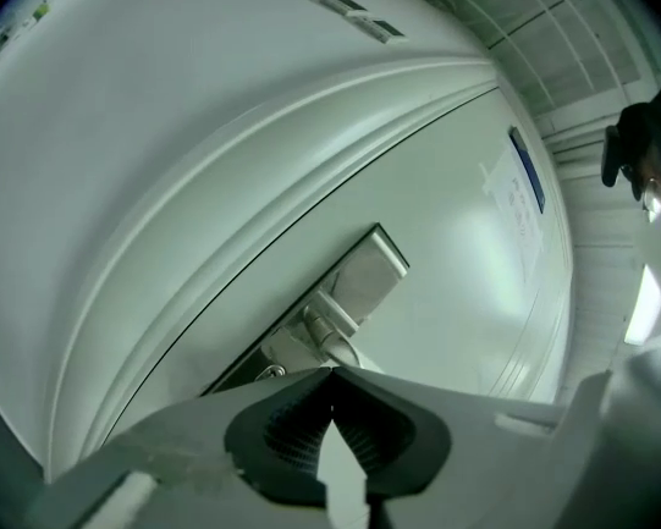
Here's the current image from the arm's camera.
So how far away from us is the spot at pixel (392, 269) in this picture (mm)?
222 millimetres.
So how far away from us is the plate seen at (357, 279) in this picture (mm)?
206 millimetres.
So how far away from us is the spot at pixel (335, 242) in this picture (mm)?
200 millimetres.
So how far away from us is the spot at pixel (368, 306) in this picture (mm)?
214 millimetres.
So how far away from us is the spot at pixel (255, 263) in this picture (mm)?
175 millimetres.
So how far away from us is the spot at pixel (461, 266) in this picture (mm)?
265 millimetres.
